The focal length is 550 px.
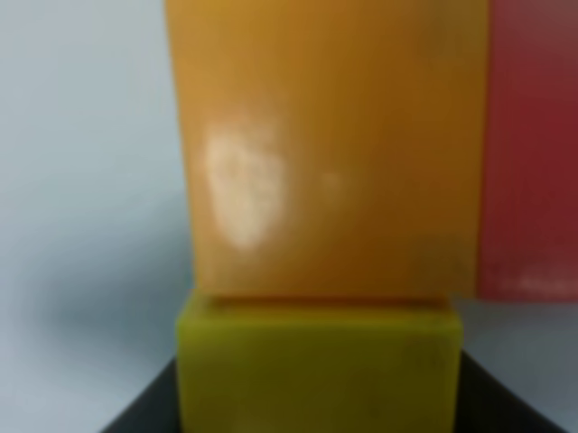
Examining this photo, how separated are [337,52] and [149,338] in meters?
0.08

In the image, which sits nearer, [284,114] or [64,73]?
[284,114]

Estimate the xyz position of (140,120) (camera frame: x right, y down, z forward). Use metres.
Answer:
(-0.031, -0.020, 0.114)

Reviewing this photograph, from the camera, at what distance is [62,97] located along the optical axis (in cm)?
11.5

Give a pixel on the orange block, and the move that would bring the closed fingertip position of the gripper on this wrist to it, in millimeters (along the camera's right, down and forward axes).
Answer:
(330, 145), offset (3, -40, -41)

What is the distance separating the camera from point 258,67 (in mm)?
76

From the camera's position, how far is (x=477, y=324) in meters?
0.12

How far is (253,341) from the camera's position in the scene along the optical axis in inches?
3.37

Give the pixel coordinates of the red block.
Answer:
[533, 153]

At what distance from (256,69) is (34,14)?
0.06 metres

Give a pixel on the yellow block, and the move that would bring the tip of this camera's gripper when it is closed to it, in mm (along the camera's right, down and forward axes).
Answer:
[316,370], offset (2, -6, -33)

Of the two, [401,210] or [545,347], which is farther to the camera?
[545,347]

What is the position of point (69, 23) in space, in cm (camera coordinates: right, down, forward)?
(-4.4, -3.9, 11.1)

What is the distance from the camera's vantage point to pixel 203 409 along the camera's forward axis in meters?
0.09

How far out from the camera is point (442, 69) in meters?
0.08

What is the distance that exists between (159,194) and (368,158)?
0.06 metres

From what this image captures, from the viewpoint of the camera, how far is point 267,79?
0.08m

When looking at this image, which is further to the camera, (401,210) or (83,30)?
(83,30)

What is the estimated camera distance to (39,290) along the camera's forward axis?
0.411 ft
